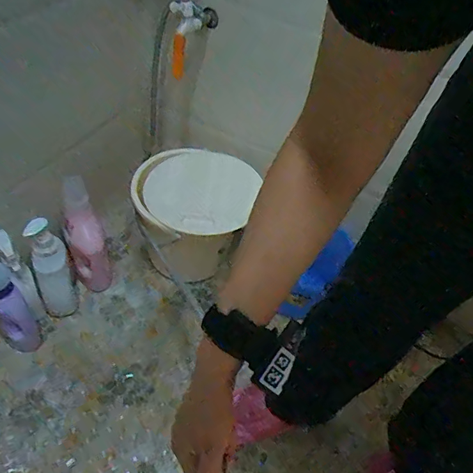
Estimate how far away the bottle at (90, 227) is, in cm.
103.2
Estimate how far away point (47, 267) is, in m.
0.955
